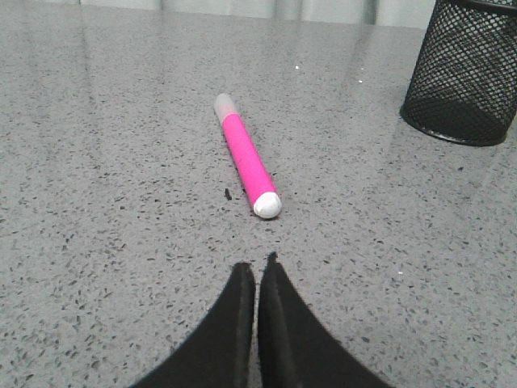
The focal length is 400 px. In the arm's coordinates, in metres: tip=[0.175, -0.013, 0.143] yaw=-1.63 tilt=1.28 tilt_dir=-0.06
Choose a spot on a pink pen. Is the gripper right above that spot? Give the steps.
Pink pen: at (246, 158)
Spot straight below the gripper: (253, 369)
Gap right in the image: about -0.004 m
Gap up in the image: about 0.122 m
Image right, in the arm's axes = (cos(yaw), sin(yaw)) = (cos(-1.63), sin(-1.63)) = (-0.059, -0.998)
Image up, in the arm's axes = (-sin(yaw), cos(yaw)) = (0.998, -0.059)
Move = gap right * image right + gap up * image up = -0.004 * (-0.059, -0.998) + 0.122 * (0.998, -0.059) = (0.122, -0.003) m
New position = tip + move = (0.175, -0.013) + (0.122, -0.003) = (0.297, -0.016) m
Distance to move = sqrt(0.122^2 + (-0.003)^2) = 0.122 m
Lined up (within 0.02 m)? 0.122 >= 0.02, so no
